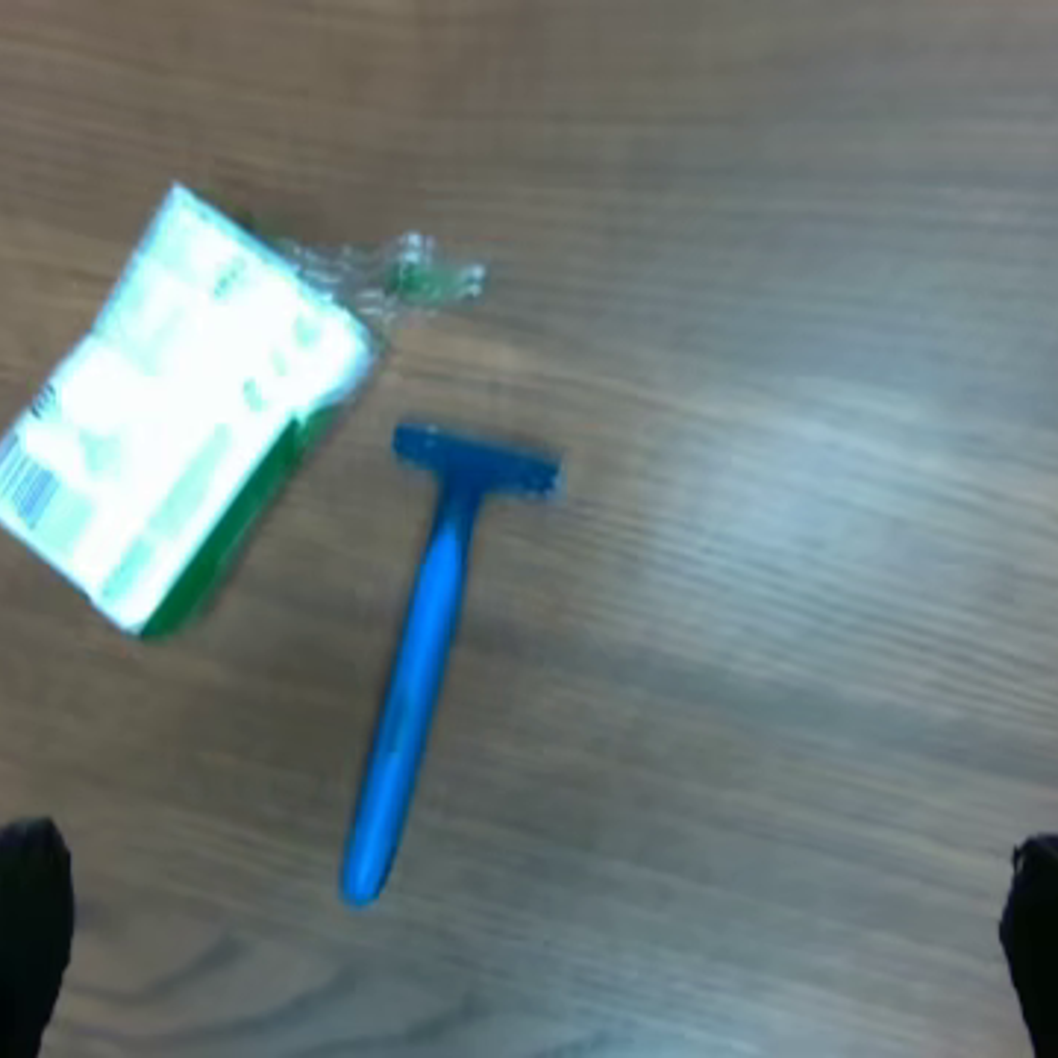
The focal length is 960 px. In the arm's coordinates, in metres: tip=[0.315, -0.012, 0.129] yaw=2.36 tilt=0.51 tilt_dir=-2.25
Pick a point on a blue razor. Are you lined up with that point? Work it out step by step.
Blue razor: pixel (480, 468)
Going straight down, the gripper lands at: (572, 700)
Error right in the image ≈ -0.022 m
Error up in the image ≈ 0.055 m
Image right, in the arm's axes = (cos(yaw), sin(yaw)) = (cos(2.36), sin(2.36)) = (-0.710, 0.704)
Image up, in the arm's axes = (-sin(yaw), cos(yaw)) = (-0.704, -0.710)
Move = error right × image right + error up × image up = -0.022 × (-0.710, 0.704) + 0.055 × (-0.704, -0.710) = (-0.023, -0.055) m
Target = tip + move = (0.315, -0.012) + (-0.023, -0.055) = (0.292, -0.067) m
Distance to move = √((-0.023)² + (-0.055)²) = 0.060 m
Lined up (within 0.02 m)? 0.060 ≥ 0.02, so no
